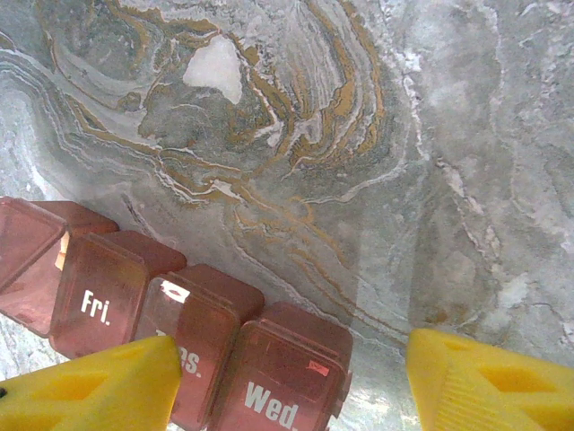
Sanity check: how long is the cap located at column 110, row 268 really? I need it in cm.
4.3 cm
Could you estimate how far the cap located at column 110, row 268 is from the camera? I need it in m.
0.099 m
